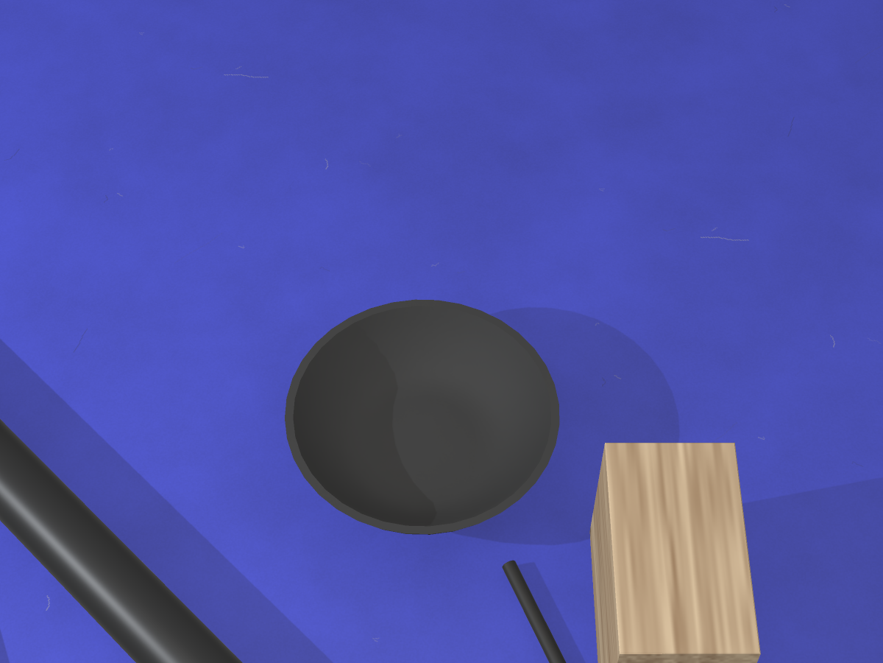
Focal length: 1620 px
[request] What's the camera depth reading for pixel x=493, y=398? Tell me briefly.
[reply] Judging by eye, pixel x=493, y=398 is 60.2 centimetres from the camera.
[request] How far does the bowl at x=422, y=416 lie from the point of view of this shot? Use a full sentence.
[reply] Seen from the camera, the bowl at x=422, y=416 lies at a depth of 60.1 centimetres.
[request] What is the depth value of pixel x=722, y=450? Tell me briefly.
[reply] The distance between the lens and pixel x=722, y=450 is 52.5 centimetres.
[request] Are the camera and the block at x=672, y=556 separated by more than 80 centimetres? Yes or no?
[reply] No.
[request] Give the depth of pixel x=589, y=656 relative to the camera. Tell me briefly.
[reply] The range from the camera to pixel x=589, y=656 is 55.2 centimetres.
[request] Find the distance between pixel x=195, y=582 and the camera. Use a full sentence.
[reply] From the viewpoint of this photo, pixel x=195, y=582 is 56.7 centimetres away.
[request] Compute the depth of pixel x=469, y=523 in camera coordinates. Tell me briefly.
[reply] The depth at pixel x=469, y=523 is 55.1 centimetres.
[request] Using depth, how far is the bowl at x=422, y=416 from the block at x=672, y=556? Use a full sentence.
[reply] Between the bowl at x=422, y=416 and the block at x=672, y=556, the distance is 13.1 centimetres.
